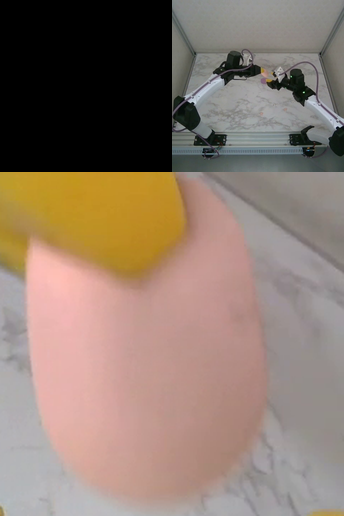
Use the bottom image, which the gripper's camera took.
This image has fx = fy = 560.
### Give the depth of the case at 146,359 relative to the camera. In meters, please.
Close to 0.088 meters.

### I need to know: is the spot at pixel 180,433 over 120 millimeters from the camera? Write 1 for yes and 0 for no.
0

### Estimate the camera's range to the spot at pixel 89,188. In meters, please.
The camera is 0.077 meters from the spot at pixel 89,188.

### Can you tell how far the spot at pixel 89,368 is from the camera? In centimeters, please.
Roughly 8.7 centimeters from the viewpoint.

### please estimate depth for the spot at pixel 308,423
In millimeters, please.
455 millimeters, roughly.

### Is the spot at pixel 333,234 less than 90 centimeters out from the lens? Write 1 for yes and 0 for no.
1

